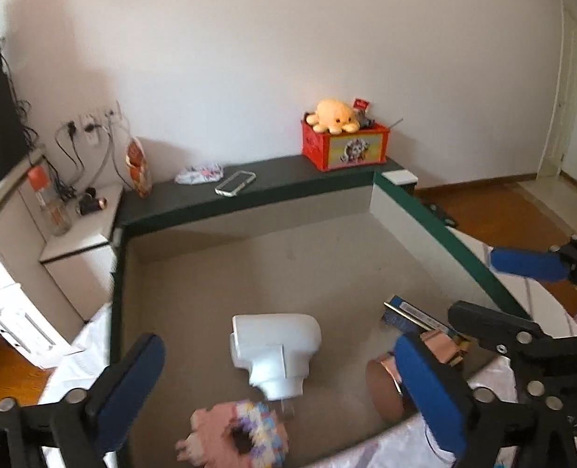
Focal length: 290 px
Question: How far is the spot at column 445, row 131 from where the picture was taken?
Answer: 146.5 cm.

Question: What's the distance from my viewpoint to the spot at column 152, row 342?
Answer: 9.2 cm.

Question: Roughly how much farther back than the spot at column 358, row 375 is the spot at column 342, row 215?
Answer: 14.5 cm.

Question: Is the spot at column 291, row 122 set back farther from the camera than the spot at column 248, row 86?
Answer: Yes.

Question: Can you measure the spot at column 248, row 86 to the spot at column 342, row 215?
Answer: 90.7 cm.

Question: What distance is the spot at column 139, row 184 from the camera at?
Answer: 97.3 cm.

